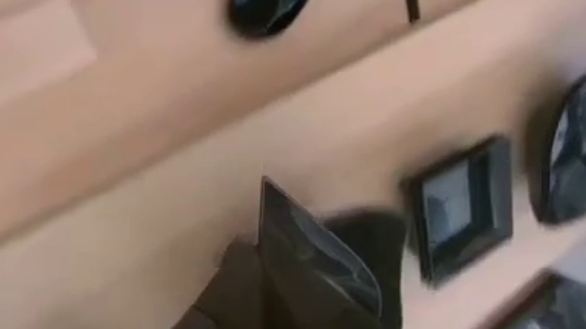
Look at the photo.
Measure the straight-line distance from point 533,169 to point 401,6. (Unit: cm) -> 18.5
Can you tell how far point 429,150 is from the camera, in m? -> 0.270
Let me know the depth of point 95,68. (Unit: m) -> 0.301
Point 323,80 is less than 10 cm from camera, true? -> No.
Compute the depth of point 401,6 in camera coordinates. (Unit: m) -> 0.437
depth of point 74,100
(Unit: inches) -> 11.7
